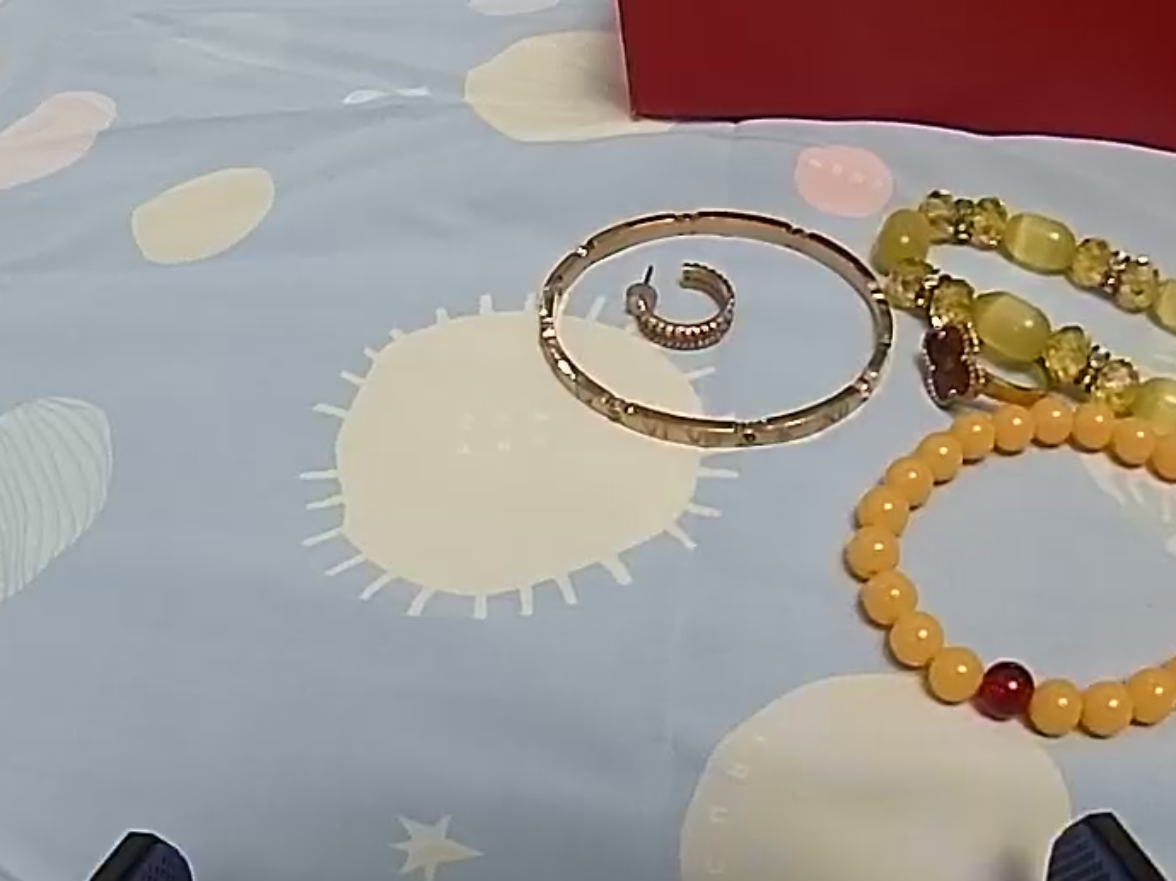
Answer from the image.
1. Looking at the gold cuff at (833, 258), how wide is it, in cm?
6.2 cm
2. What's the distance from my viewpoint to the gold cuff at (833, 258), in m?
0.187 m
